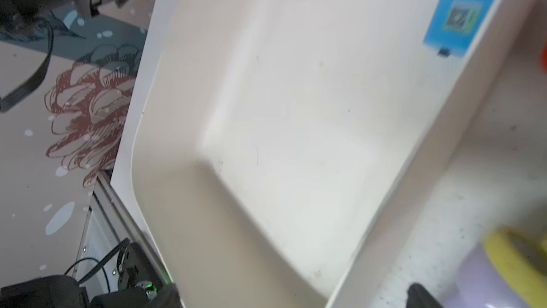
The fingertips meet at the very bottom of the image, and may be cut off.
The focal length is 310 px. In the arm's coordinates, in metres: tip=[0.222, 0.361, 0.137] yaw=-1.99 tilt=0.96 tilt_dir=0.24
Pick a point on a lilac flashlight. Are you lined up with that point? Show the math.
Lilac flashlight: pixel (510, 294)
Spot straight below the gripper: (428, 254)
Error right in the picture: about 0.045 m
Error up in the picture: about -0.006 m
Picture right, in the arm's axes = (cos(yaw), sin(yaw)) = (cos(-1.99), sin(-1.99)) = (-0.407, -0.913)
Picture up, in the arm's axes = (-sin(yaw), cos(yaw)) = (0.913, -0.407)
Move = error right * picture right + error up * picture up = 0.045 * (-0.407, -0.913) + (-0.006) * (0.913, -0.407) = (-0.024, -0.039) m
Target = tip + move = (0.222, 0.361) + (-0.024, -0.039) = (0.198, 0.322) m
Distance to move = sqrt((-0.024)^2 + (-0.039)^2) = 0.046 m
Lined up (within 0.02 m)? 0.046 >= 0.02, so no
